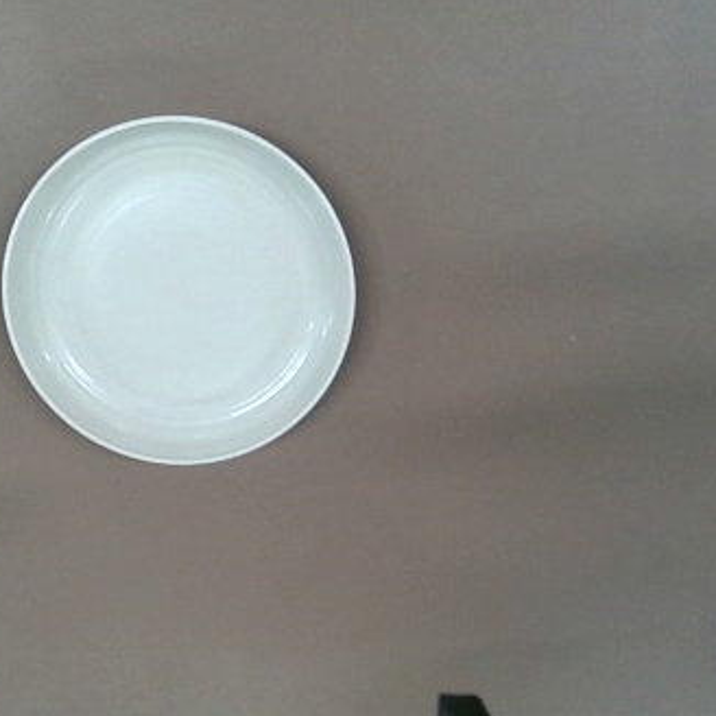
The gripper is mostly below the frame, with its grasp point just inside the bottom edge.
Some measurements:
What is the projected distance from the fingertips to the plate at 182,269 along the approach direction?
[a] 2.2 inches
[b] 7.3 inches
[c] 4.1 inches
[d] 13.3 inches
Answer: [d] 13.3 inches
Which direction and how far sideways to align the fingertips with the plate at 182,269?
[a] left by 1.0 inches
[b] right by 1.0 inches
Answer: [a] left by 1.0 inches
